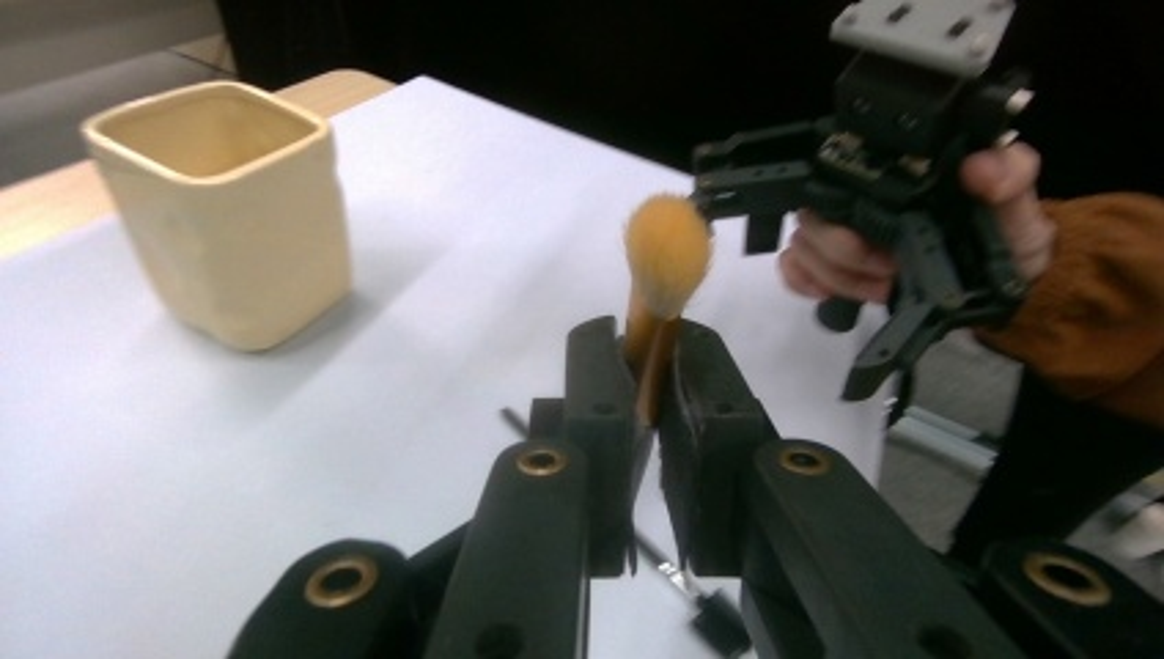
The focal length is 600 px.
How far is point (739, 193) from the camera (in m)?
0.273
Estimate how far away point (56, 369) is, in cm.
29.7
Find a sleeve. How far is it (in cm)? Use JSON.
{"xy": [1099, 300], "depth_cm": 27.9}
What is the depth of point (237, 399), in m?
0.301
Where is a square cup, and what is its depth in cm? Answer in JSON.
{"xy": [226, 207], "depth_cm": 25.6}
